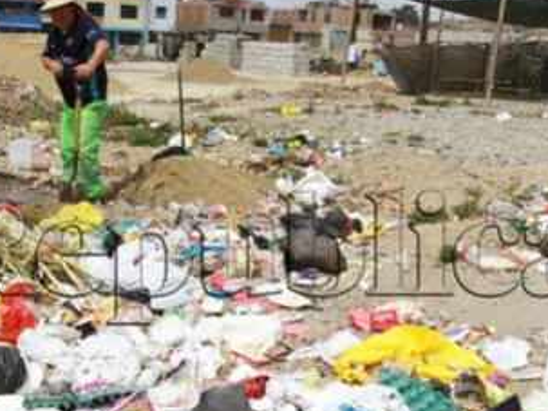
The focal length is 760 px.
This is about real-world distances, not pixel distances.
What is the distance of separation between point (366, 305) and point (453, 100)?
12.7 metres

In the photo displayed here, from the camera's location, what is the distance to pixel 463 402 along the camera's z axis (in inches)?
133

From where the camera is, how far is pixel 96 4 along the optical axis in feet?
183

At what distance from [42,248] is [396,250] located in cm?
243

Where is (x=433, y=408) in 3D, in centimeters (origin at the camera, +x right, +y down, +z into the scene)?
(67, 86, 321)

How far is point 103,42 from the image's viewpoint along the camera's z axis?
5.92 m

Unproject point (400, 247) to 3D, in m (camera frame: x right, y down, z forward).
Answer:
(0.91, 0.30, 5.48)

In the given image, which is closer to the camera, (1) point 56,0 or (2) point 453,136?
(1) point 56,0

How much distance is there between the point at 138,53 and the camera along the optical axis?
42633mm

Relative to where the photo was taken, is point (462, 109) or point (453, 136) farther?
point (462, 109)

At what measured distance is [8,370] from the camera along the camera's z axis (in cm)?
328

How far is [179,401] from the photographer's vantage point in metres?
3.23

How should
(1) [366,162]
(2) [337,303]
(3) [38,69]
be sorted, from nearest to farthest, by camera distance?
(2) [337,303] → (1) [366,162] → (3) [38,69]

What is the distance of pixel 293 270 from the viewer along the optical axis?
4.95 meters

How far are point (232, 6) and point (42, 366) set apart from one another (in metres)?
63.2

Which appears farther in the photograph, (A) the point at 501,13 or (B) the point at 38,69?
(B) the point at 38,69

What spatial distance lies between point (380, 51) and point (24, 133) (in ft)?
32.0

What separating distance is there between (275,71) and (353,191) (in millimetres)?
20824

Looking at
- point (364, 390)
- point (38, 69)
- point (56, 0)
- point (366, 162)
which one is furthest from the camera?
point (38, 69)

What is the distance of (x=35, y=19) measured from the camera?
5292 cm

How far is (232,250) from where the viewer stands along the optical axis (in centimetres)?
510

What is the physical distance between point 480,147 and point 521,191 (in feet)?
9.26

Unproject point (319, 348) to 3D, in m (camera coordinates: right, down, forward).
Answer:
(0.23, 0.73, 3.85)
